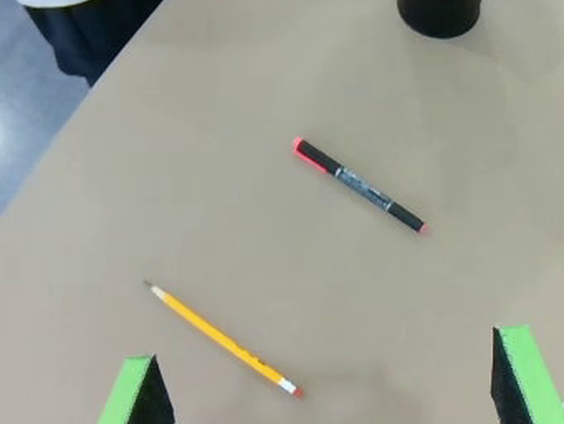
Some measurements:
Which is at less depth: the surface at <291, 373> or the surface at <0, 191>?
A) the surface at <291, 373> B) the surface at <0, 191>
A) the surface at <291, 373>
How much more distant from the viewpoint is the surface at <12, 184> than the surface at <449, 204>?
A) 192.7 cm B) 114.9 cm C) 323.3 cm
B) 114.9 cm
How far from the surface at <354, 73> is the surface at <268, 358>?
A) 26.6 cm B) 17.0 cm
A) 26.6 cm
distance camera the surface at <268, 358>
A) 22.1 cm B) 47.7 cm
B) 47.7 cm
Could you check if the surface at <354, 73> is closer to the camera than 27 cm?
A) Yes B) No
B) No
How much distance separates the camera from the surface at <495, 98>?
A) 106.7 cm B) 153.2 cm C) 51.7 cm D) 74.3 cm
C) 51.7 cm
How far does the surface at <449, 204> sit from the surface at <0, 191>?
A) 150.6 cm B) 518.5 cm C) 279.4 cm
A) 150.6 cm
